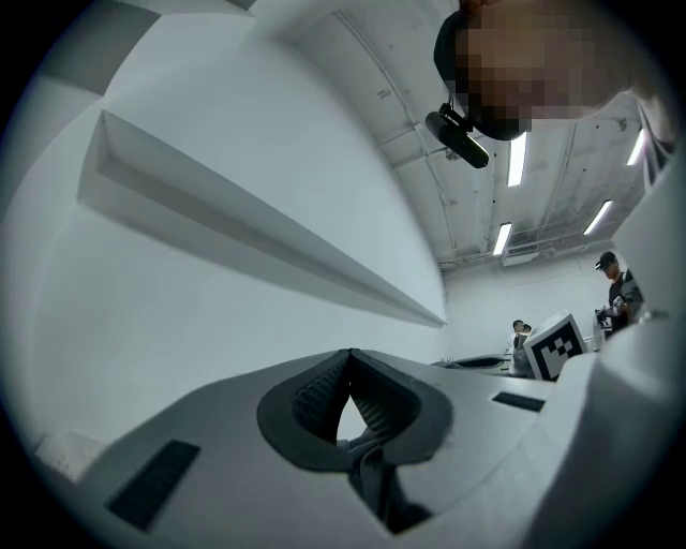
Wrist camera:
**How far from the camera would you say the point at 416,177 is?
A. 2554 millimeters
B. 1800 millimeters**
B

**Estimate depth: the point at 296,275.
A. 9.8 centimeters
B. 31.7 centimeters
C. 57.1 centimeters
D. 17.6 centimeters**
C

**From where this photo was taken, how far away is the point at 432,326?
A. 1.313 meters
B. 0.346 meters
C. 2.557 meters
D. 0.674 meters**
C

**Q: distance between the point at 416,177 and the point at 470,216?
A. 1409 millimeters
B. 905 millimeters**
A

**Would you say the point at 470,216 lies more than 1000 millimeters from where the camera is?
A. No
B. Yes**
B

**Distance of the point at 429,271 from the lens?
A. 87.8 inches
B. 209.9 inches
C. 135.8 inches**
A

